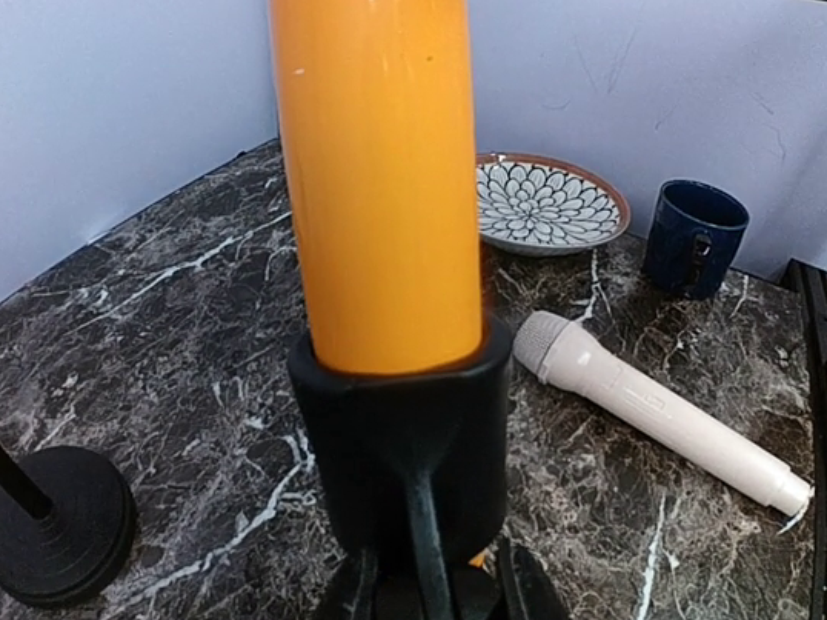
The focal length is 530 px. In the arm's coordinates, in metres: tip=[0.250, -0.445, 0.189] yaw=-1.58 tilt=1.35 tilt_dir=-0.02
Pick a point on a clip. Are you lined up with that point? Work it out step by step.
Clip: at (411, 436)
Going straight down, the gripper lands at: (439, 571)
Gap right in the picture ≈ -0.006 m
Gap up in the picture ≈ 0.008 m
Picture right, in the arm's axes = (cos(yaw), sin(yaw)) = (cos(-1.58), sin(-1.58)) = (-0.009, -1.000)
Picture up, in the arm's axes = (-sin(yaw), cos(yaw)) = (1.000, -0.009)
Move = gap right × picture right + gap up × picture up = -0.006 × (-0.009, -1.000) + 0.008 × (1.000, -0.009) = (0.008, 0.006) m
Target = tip + move = (0.250, -0.445) + (0.008, 0.006) = (0.258, -0.439) m
Distance to move = √(0.008² + 0.006²) = 0.010 m
Lined up (within 0.02 m)? 0.010 < 0.02, so yes
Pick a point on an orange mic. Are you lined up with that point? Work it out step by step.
Orange mic: at (380, 136)
Going straight down, the gripper lands at: (439, 571)
Gap right in the picture ≈ -0.012 m
Gap up in the picture ≈ 0.026 m
Picture right, in the arm's axes = (cos(yaw), sin(yaw)) = (cos(-1.58), sin(-1.58)) = (-0.009, -1.000)
Picture up, in the arm's axes = (-sin(yaw), cos(yaw)) = (1.000, -0.009)
Move = gap right × picture right + gap up × picture up = -0.012 × (-0.009, -1.000) + 0.026 × (1.000, -0.009) = (0.026, 0.012) m
Target = tip + move = (0.250, -0.445) + (0.026, 0.012) = (0.276, -0.433) m
Distance to move = √(0.026² + 0.012²) = 0.029 m
Lined up (within 0.02 m)? 0.029 ≥ 0.02, so no
